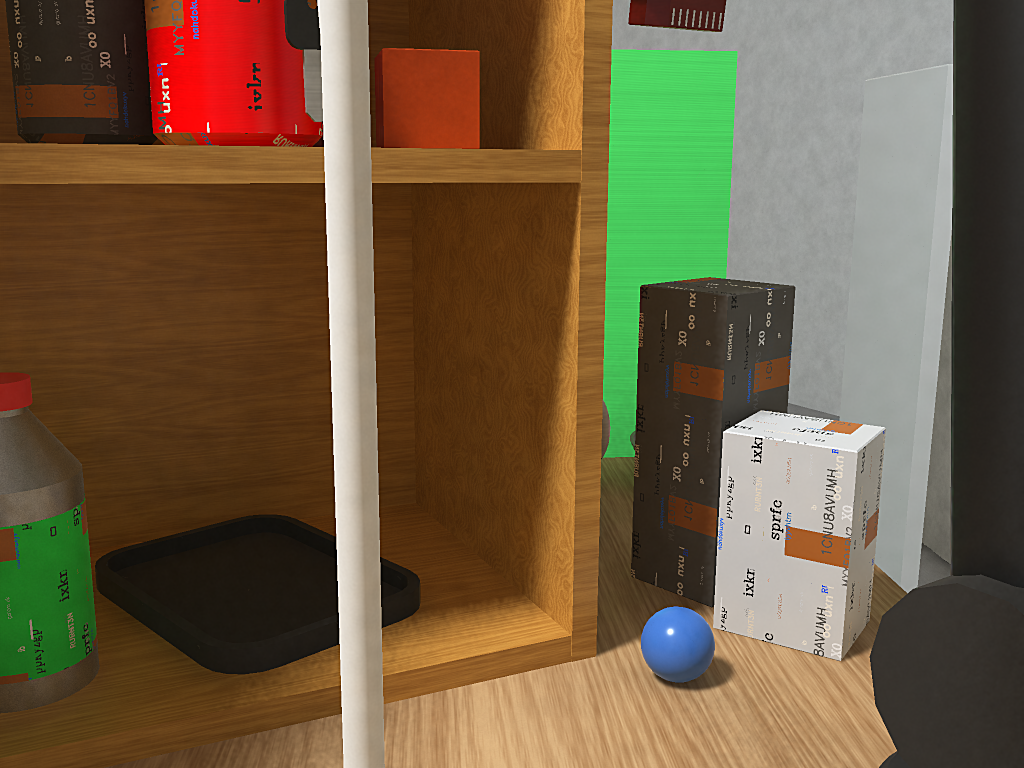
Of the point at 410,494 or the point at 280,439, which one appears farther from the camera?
the point at 410,494

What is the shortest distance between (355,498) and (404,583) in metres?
0.42

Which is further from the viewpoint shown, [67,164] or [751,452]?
[751,452]

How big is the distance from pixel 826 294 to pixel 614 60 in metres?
3.49

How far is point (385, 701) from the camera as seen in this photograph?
532 mm

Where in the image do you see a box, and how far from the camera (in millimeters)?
[685, 411], 642 millimeters

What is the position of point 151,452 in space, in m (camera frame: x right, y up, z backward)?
(-0.247, -0.047, -0.703)

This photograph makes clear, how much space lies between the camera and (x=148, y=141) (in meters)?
0.53

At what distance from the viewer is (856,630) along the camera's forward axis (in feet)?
1.98

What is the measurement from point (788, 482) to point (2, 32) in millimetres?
536

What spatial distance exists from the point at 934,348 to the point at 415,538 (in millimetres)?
1882

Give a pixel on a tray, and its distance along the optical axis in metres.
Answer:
(243, 591), 0.624 metres

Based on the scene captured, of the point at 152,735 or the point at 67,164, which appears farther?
the point at 152,735

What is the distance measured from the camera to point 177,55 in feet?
1.50

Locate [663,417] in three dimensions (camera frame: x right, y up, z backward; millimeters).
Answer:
(97, -21, -656)

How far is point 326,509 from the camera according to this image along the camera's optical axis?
2.514 ft

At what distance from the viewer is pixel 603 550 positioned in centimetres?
74.5

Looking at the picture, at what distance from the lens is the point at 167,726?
48.4 cm

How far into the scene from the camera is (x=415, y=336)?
2.511 feet
